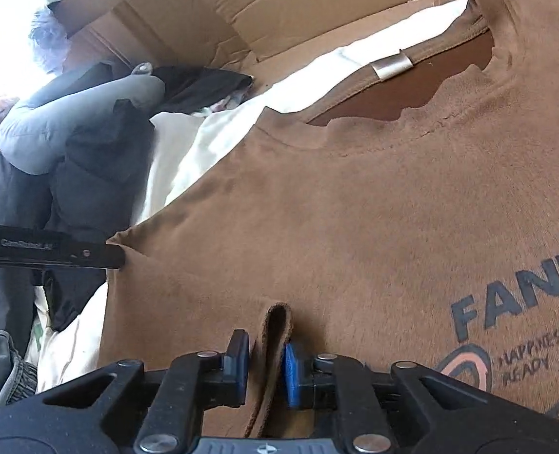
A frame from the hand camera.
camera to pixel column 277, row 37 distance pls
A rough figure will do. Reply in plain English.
By my estimate, pixel column 277, row 37 is 467 mm from the camera.

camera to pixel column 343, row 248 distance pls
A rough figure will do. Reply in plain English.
By my estimate, pixel column 343, row 248 is 161 mm from the camera.

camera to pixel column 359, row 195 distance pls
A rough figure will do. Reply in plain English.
By my estimate, pixel column 359, row 195 is 170 mm from the camera.

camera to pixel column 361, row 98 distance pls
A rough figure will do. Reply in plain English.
By my estimate, pixel column 361, row 98 is 222 mm from the camera.

